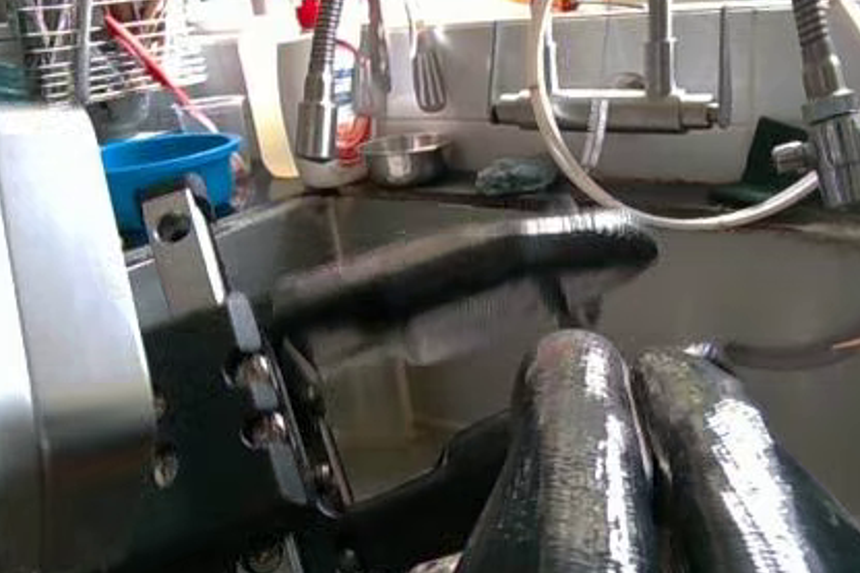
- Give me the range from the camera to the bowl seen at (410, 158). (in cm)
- approximately 71 centimetres
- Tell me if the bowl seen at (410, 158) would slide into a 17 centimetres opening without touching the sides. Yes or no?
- yes
